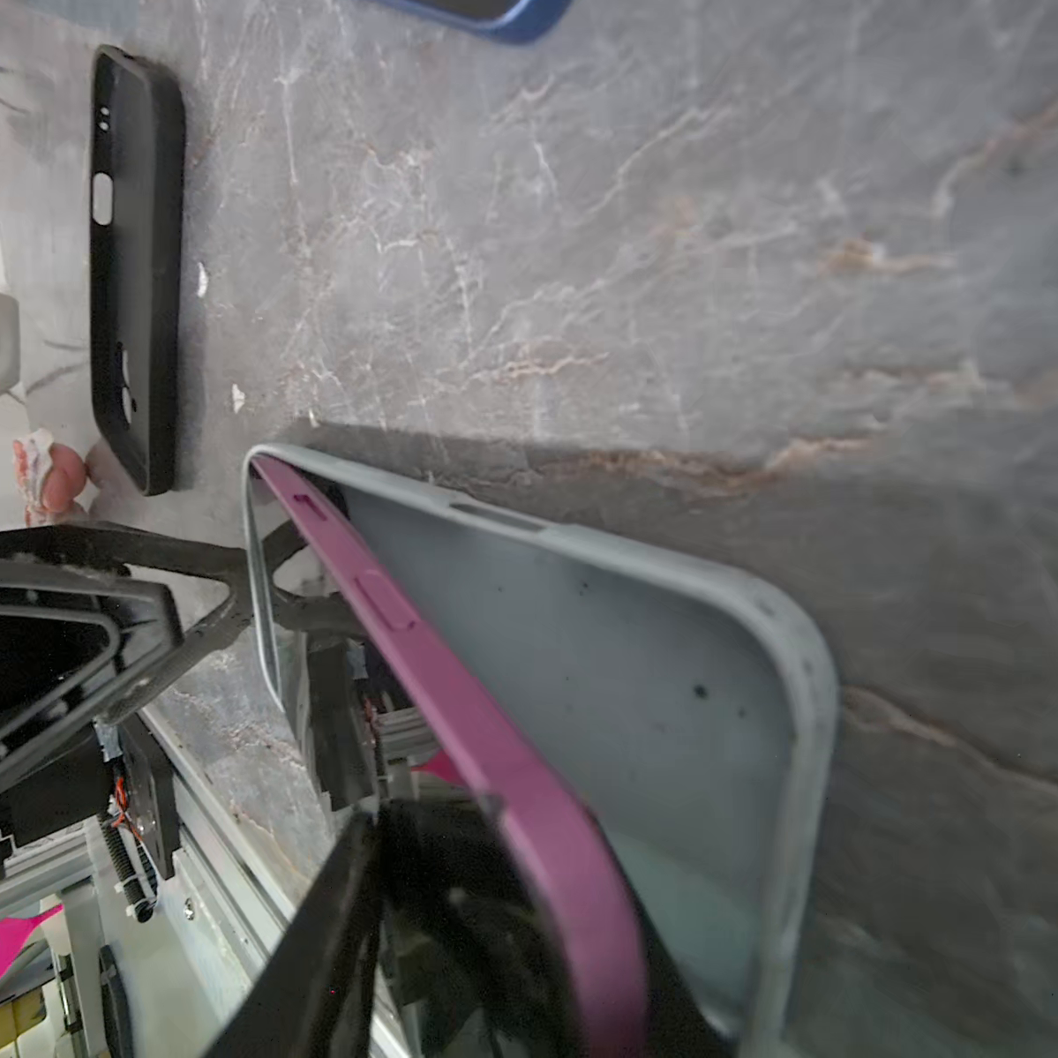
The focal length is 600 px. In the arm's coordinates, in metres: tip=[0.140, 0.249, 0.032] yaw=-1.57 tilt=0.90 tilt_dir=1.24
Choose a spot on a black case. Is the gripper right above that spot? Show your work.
Black case: pixel (152, 251)
Going straight down, the gripper lands at: (562, 784)
Error right in the picture ≈ -0.177 m
Error up in the picture ≈ 0.106 m
Picture right, in the arm's axes = (cos(yaw), sin(yaw)) = (cos(-1.57), sin(-1.57)) = (0.001, -1.000)
Picture up, in the arm's axes = (-sin(yaw), cos(yaw)) = (1.000, 0.001)
Move = error right × picture right + error up × picture up = -0.177 × (0.001, -1.000) + 0.106 × (1.000, 0.001) = (0.106, 0.177) m
Target = tip + move = (0.140, 0.249) + (0.106, 0.177) = (0.246, 0.426) m
Length of the move = √(0.106² + 0.177²) = 0.206 m
Lined up (within 0.02 m)? 0.206 ≥ 0.02, so no
